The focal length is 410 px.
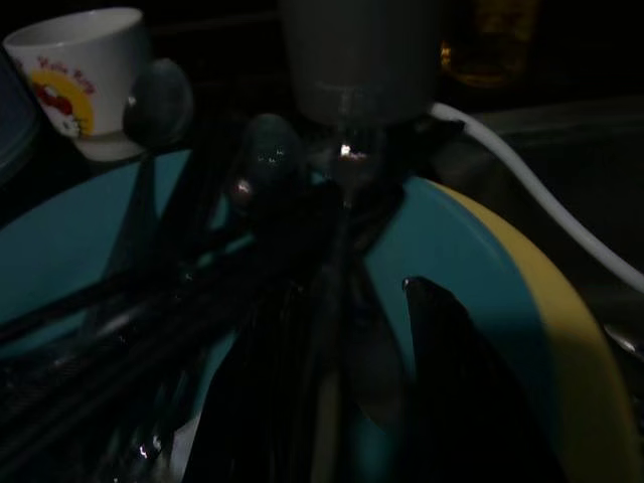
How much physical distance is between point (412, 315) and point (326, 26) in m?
0.200

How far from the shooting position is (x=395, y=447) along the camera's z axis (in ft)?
0.334

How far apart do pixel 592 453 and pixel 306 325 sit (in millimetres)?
73

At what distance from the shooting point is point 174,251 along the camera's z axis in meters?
0.159

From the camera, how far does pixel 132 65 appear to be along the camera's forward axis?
25.5 centimetres

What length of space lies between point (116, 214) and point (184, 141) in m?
0.059

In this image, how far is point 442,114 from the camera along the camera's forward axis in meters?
0.294

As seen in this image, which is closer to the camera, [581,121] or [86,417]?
[86,417]

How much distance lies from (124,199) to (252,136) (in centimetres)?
6.7

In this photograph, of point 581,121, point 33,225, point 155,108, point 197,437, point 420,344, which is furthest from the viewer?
point 581,121

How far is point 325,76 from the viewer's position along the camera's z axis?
25.9 centimetres

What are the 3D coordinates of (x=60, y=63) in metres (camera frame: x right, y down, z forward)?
(-0.150, -0.102, 0.239)

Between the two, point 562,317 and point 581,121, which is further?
point 581,121

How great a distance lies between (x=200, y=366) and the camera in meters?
0.125

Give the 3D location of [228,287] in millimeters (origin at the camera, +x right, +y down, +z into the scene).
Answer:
(-30, 16, 136)

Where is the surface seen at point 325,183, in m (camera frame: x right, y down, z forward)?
(0.003, -0.021, 0.156)

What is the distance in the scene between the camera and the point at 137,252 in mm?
165

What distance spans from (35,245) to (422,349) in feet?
0.549

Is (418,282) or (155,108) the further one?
(155,108)

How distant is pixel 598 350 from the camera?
0.358 ft

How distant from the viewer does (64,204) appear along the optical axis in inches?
7.29

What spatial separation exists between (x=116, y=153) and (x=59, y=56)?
0.209ft

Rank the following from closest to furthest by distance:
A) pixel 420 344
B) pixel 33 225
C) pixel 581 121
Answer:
pixel 420 344 < pixel 33 225 < pixel 581 121
